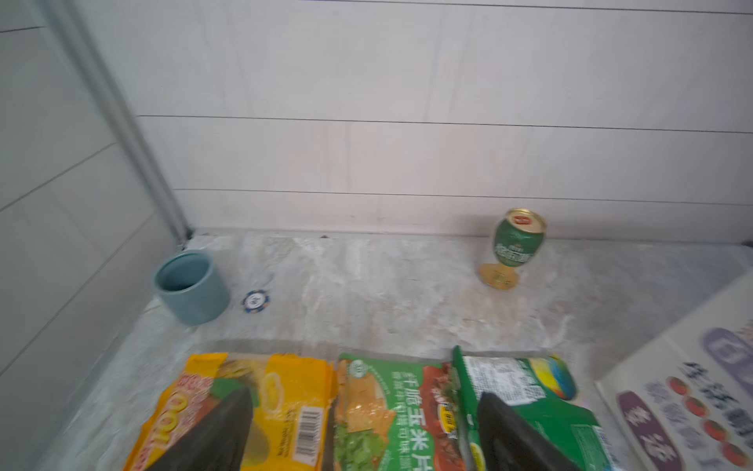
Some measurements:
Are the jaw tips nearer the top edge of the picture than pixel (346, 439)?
Yes.
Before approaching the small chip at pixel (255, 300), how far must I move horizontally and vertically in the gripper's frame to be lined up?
0.164 m left, 0.161 m down.
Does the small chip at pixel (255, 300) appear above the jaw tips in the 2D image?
Yes.
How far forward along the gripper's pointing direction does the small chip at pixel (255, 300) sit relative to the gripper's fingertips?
0.273 m.
